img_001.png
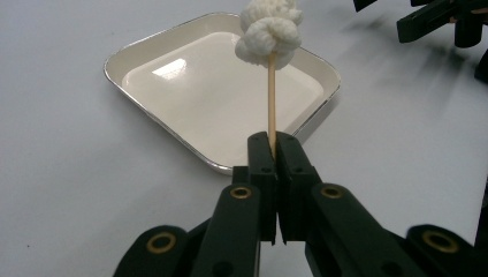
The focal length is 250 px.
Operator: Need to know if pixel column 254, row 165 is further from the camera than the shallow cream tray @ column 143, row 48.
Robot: No.
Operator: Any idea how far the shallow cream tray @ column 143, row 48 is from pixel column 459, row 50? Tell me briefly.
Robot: About 375 mm, straight-line.
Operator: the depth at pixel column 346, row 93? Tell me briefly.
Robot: Pixel column 346, row 93 sits about 231 mm away.
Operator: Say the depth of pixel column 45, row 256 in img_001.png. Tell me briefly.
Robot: Approximately 120 mm.
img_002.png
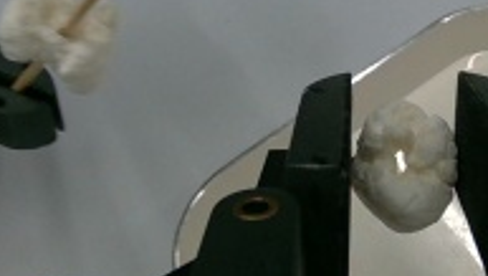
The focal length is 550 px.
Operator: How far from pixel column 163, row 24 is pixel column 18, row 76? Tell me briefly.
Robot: 84 mm
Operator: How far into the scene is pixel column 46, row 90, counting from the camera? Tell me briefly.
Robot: That's 211 mm.
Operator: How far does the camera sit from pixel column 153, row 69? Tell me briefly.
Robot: Its depth is about 261 mm.
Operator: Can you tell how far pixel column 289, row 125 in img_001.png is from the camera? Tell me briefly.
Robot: That's 194 mm.
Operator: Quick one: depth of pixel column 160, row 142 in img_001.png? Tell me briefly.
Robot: Maybe 170 mm.
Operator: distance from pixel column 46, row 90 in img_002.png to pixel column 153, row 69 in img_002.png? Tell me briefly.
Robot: It's about 58 mm.
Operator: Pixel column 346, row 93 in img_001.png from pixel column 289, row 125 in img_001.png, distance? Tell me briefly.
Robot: 77 mm
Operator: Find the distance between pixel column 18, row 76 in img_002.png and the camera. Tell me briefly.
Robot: Depth: 209 mm.
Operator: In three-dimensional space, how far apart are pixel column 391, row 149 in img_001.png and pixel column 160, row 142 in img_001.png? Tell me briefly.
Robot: My estimate is 173 mm.
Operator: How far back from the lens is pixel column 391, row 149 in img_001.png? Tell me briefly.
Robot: 194 mm.
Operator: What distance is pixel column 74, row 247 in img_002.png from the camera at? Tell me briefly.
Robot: Its depth is about 225 mm.
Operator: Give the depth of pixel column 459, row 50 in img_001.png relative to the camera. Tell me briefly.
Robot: Maybe 314 mm.
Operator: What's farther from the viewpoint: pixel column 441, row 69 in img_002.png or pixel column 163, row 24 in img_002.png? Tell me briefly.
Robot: I think pixel column 163, row 24 in img_002.png.
